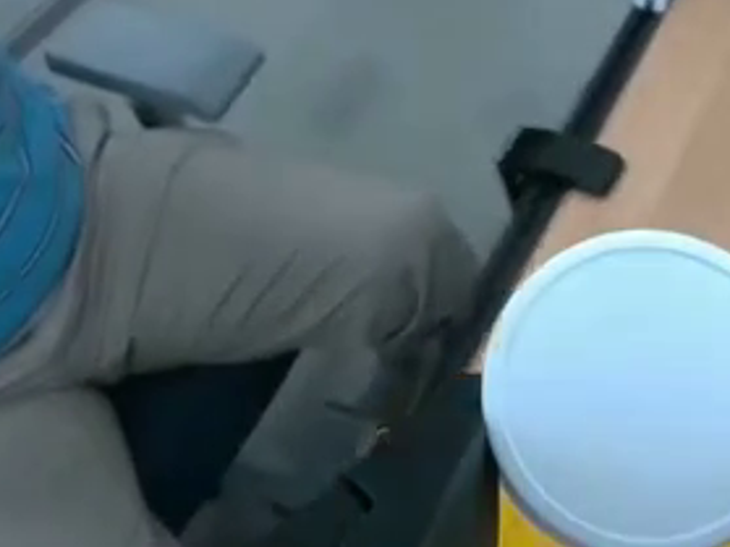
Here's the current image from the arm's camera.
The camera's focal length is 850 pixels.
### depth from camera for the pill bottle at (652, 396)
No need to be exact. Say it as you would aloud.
Four inches

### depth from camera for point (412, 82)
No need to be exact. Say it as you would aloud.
Sixty-four inches

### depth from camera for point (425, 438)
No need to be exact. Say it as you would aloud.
Three inches

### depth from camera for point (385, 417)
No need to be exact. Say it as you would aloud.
Fourteen inches

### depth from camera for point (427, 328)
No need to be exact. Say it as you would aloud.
Fifteen inches

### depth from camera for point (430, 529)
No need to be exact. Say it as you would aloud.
Three inches

